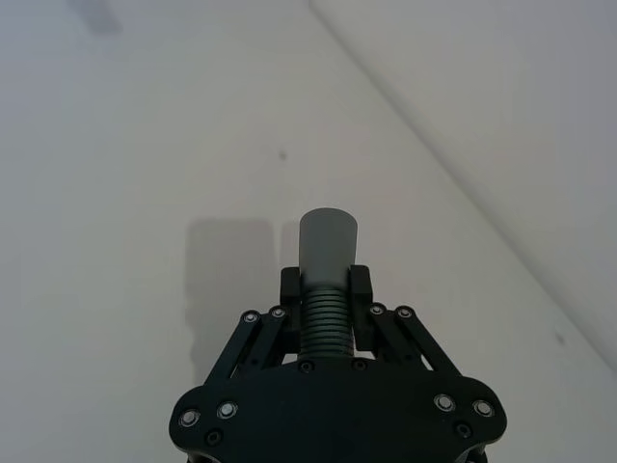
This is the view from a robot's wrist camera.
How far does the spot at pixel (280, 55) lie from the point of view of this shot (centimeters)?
35.2 cm.
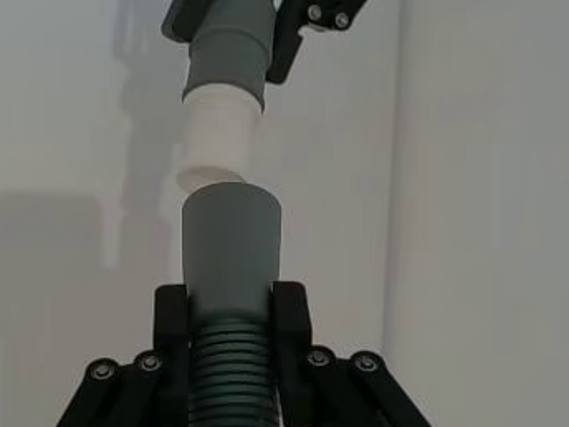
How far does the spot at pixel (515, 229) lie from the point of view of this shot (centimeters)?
50.3 cm.
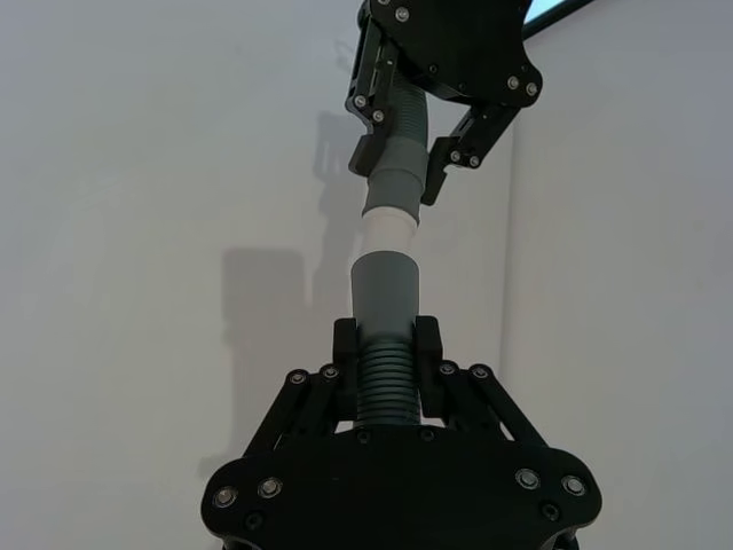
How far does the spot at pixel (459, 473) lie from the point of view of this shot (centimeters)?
11.2 cm.
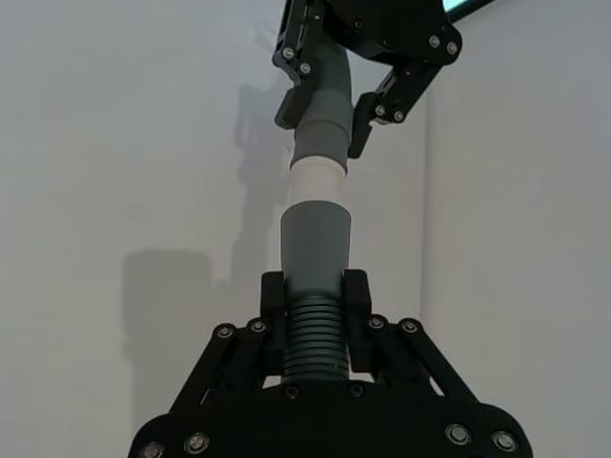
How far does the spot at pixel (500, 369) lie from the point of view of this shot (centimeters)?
44.4 cm.
